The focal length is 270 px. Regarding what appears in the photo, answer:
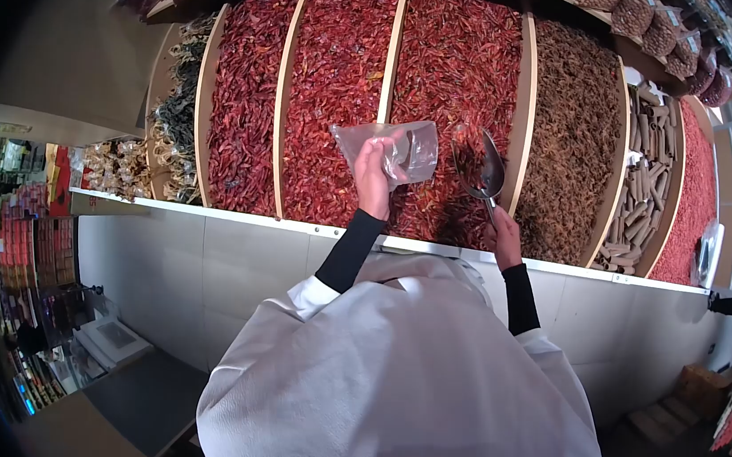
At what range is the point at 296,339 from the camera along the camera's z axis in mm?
301

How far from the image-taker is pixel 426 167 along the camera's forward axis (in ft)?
1.594

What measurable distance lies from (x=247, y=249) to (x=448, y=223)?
1.333 meters

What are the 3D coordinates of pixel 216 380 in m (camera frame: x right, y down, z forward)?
(-0.161, 0.157, 0.224)

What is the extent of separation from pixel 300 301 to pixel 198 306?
1945 mm

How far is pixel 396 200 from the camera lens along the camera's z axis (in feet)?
2.063

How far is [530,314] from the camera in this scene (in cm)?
42.9

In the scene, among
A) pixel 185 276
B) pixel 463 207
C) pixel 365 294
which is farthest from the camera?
pixel 185 276

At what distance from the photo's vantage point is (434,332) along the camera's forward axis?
0.293m

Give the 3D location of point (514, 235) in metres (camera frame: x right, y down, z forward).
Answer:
(0.278, 0.011, 0.461)

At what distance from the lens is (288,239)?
57.45 inches

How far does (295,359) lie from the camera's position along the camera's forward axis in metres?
0.261

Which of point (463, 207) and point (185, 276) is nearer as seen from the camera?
point (463, 207)

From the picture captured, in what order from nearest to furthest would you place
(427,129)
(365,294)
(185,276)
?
(365,294) → (427,129) → (185,276)

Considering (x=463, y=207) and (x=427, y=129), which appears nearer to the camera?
(x=427, y=129)

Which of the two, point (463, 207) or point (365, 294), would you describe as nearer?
point (365, 294)

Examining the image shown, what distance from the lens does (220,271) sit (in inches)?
66.72

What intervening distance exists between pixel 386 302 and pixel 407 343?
0.085m

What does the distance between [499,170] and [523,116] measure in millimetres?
171

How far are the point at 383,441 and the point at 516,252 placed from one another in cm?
41.8

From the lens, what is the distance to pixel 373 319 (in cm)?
31.9

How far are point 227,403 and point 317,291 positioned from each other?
254mm

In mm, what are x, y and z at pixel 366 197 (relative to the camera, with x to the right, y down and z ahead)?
(0, -45, 389)
